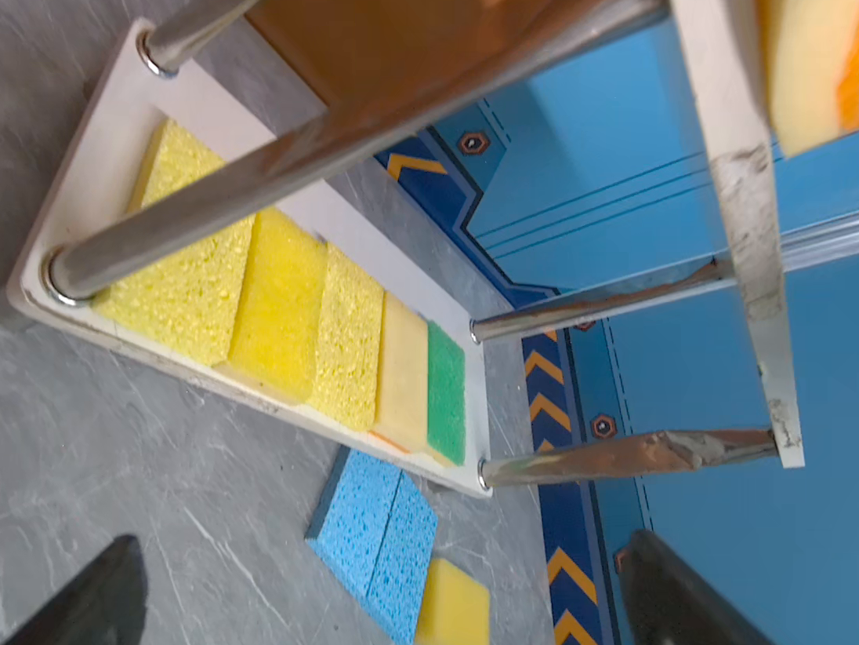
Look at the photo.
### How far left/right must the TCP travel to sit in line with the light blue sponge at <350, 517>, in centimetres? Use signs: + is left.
2.7

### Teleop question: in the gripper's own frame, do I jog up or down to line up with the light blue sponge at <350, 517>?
down

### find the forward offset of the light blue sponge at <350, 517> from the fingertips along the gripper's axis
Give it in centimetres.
25.4

